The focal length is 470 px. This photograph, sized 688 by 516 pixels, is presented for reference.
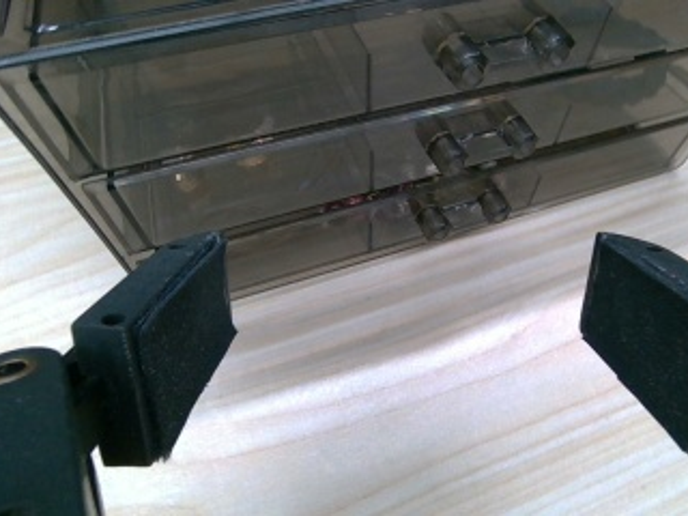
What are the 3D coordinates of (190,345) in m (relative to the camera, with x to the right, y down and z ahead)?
(-0.027, 0.015, 0.084)

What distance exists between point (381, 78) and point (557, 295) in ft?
0.364

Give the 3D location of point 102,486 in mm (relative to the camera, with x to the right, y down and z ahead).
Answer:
(-75, 71, 148)

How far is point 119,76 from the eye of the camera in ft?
0.336

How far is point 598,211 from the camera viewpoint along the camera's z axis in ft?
0.651

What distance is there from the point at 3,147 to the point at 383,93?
0.205 m

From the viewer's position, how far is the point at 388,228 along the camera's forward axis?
0.176 metres

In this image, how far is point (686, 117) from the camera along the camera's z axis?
17.7cm

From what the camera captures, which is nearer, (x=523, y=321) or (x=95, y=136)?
(x=95, y=136)

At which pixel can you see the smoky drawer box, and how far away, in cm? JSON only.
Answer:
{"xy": [351, 119], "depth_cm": 13.1}

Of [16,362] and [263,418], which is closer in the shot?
[16,362]

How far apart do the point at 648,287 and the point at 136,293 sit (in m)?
0.087

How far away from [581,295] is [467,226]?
53 mm

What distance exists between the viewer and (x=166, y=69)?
0.105m

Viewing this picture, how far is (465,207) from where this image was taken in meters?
0.173

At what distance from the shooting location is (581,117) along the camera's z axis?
0.158 meters

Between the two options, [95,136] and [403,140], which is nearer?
[95,136]

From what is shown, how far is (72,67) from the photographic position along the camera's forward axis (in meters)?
0.097
